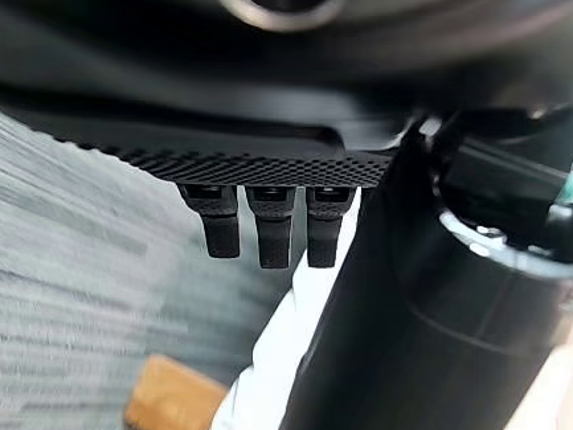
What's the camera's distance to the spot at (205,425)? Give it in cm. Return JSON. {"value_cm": 70.6}
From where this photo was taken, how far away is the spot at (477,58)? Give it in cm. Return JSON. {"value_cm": 5.0}
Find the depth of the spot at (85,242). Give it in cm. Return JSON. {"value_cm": 73.5}
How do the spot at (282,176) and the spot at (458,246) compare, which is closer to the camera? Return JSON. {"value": "spot at (458,246)"}
